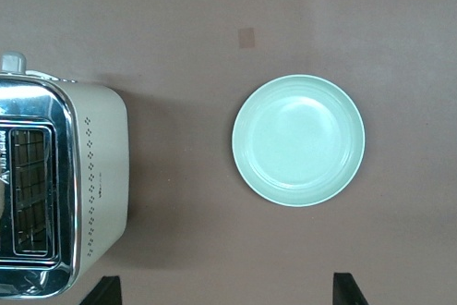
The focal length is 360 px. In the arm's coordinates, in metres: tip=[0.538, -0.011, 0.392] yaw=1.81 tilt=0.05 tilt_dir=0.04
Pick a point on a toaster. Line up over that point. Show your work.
Toaster: pixel (57, 131)
Where the gripper would land: (247, 154)
Gap right in the image ≈ -0.195 m
Gap up in the image ≈ 0.054 m
Image right, in the arm's axes = (cos(yaw), sin(yaw)) = (cos(1.81), sin(1.81)) = (-0.237, 0.972)
Image up, in the arm's axes = (-sin(yaw), cos(yaw)) = (-0.972, -0.237)
Move = gap right × image right + gap up × image up = -0.195 × (-0.237, 0.972) + 0.054 × (-0.972, -0.237) = (-0.006, -0.202) m
Goal = tip + move = (0.538, -0.011) + (-0.006, -0.202) = (0.532, -0.213) m
Length of the move = √((-0.006)² + (-0.202)²) = 0.202 m
Lined up before the move (within 0.02 m)? 0.202 ≥ 0.02, so no
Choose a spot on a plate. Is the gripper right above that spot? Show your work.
Plate: pixel (299, 127)
Where the gripper would land: (247, 154)
Gap right in the image ≈ 0.080 m
Gap up in the image ≈ 0.040 m
Image right, in the arm's axes = (cos(yaw), sin(yaw)) = (cos(1.81), sin(1.81)) = (-0.237, 0.972)
Image up, in the arm's axes = (-sin(yaw), cos(yaw)) = (-0.972, -0.237)
Move = gap right × image right + gap up × image up = 0.080 × (-0.237, 0.972) + 0.040 × (-0.972, -0.237) = (-0.058, 0.068) m
Goal = tip + move = (0.538, -0.011) + (-0.058, 0.068) = (0.480, 0.057) m
Length of the move = √((-0.058)² + 0.068²) = 0.089 m
Lined up (within 0.02 m)? 0.089 ≥ 0.02, so no
